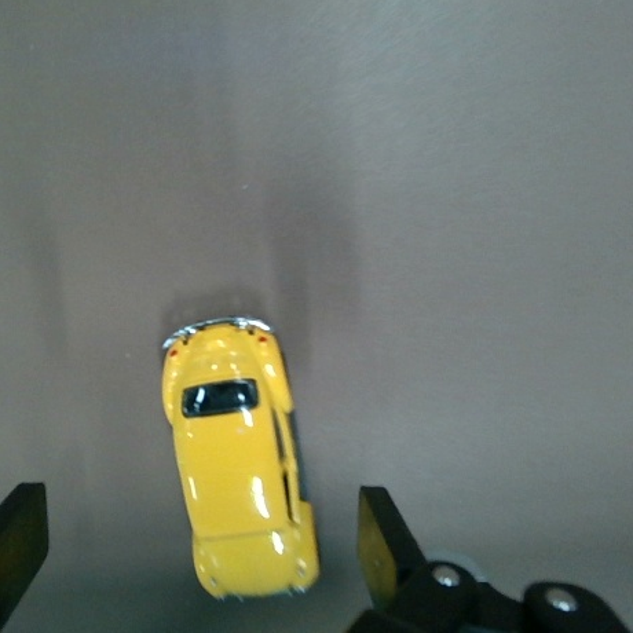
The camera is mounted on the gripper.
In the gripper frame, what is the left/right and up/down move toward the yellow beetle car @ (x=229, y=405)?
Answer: You'd move 6mm right and 24mm up.
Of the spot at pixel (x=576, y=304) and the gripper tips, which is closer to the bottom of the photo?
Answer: The gripper tips are nearer the bottom of the photo than the spot at pixel (x=576, y=304).
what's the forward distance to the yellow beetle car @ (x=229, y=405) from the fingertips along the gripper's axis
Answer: I'd say 18mm.
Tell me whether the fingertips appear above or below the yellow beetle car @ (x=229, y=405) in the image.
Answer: In the image, the fingertips are below the yellow beetle car @ (x=229, y=405).
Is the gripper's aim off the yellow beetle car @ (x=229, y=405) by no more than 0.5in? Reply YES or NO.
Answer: NO.
